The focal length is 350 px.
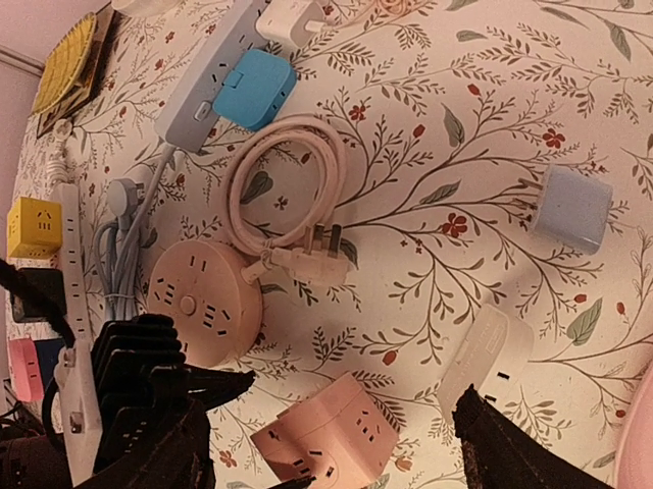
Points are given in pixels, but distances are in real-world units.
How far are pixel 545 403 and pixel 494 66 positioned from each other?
22.8 centimetres

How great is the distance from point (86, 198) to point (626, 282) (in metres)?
0.547

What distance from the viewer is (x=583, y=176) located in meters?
0.157

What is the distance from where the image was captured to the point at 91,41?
0.372m

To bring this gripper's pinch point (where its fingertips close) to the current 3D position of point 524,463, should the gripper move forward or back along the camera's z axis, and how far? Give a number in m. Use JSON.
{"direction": "back", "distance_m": 0.039}

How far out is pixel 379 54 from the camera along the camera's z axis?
0.780 ft

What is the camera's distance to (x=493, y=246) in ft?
0.649

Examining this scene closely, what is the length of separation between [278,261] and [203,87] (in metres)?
0.161

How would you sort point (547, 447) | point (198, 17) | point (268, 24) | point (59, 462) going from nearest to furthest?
point (59, 462) → point (547, 447) → point (268, 24) → point (198, 17)

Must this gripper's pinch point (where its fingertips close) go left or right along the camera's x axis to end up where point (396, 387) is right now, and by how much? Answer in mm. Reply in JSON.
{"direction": "right", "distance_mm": 43}

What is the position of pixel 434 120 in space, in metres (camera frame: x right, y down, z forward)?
(0.071, -0.083, 0.219)

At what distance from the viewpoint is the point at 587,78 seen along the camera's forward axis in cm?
17.8

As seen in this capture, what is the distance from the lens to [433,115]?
21.9 centimetres

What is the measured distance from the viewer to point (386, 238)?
0.224 meters

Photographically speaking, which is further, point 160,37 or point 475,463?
point 160,37

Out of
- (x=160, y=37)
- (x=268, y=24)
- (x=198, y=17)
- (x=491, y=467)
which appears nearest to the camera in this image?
(x=491, y=467)

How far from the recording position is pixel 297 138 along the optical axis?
0.239 m

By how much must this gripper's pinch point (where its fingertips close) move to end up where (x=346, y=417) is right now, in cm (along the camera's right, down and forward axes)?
(0.9, 4.4, 8.3)

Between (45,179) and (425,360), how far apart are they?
609 mm

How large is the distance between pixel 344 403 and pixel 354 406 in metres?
0.011

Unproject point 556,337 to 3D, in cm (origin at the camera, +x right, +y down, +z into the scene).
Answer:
(14.0, 5.8, 17.7)

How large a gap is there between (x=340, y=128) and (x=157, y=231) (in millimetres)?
197

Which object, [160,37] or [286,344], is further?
[160,37]

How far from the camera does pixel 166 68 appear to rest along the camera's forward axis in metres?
0.333

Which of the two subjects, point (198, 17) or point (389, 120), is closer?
point (389, 120)

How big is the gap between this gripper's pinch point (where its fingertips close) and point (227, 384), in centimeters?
11.8

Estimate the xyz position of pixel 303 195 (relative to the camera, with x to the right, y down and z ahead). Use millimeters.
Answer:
(-18, -35, 250)
